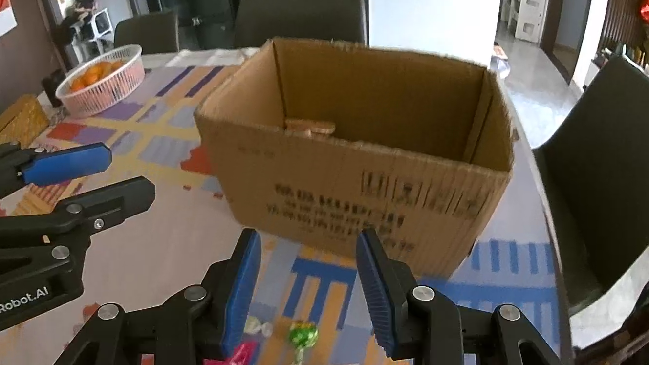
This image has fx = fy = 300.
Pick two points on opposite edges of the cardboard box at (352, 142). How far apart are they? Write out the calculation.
Physical size ≈ 19.6 cm
Edges: (326, 250), (376, 49)
Apparent size = sqrt((376 - 326)^2 + (250 - 49)^2) = 207 px
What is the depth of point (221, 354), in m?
0.062
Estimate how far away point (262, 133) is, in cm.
19.5
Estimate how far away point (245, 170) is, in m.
0.234
